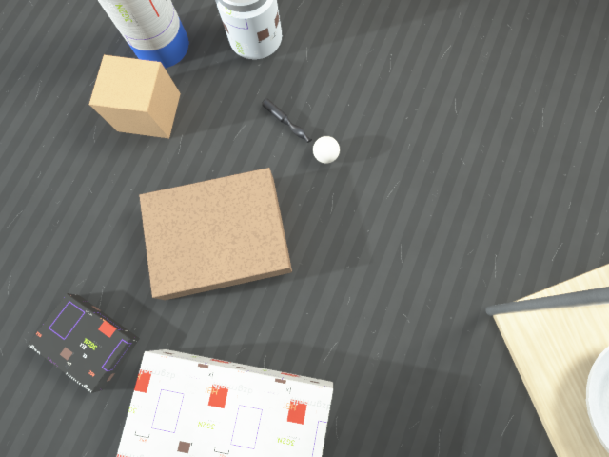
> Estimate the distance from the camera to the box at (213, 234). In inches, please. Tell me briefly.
It's 20 in away.
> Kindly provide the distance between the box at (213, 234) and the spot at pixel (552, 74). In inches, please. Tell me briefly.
About 20 in, straight-line.
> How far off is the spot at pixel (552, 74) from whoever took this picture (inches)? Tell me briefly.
The spot at pixel (552, 74) sits about 23 in away.
